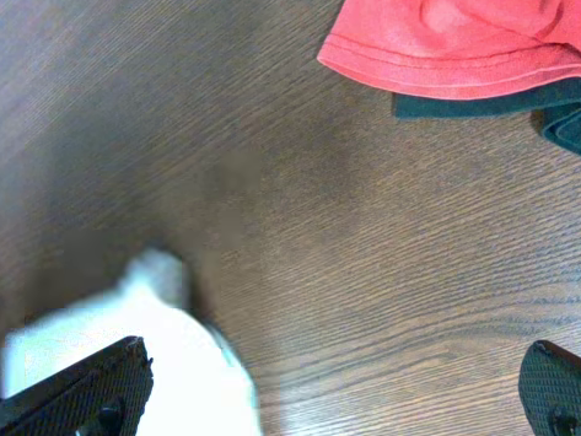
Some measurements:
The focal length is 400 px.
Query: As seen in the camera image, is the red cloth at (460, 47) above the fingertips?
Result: yes
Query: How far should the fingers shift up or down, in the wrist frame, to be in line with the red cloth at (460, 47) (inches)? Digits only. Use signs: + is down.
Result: -2.5
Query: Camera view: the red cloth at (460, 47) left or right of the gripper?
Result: right
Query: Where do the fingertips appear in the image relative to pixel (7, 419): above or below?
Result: above
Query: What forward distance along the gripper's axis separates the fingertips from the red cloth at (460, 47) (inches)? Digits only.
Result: 6.1
